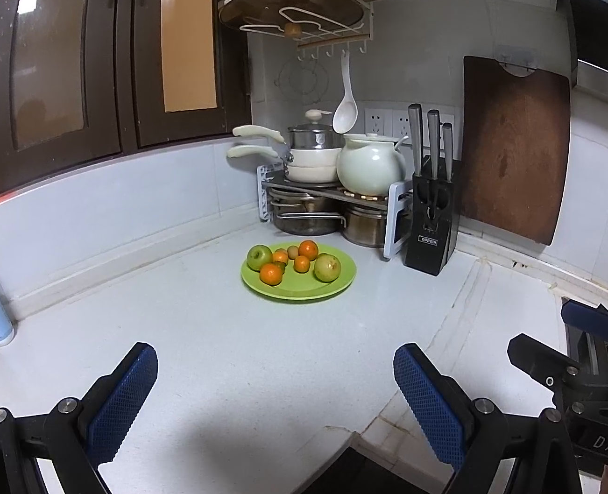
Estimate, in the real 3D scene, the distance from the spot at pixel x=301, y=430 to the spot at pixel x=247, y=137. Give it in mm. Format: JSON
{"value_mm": 716}
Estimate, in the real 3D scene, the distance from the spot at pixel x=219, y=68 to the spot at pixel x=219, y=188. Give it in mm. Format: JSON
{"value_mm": 358}
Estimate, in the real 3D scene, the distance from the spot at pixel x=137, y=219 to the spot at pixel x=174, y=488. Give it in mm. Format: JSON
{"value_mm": 551}
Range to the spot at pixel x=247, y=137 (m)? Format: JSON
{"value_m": 0.751}
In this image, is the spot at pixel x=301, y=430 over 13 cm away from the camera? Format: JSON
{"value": true}
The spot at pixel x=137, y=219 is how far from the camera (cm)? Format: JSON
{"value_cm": 56.9}
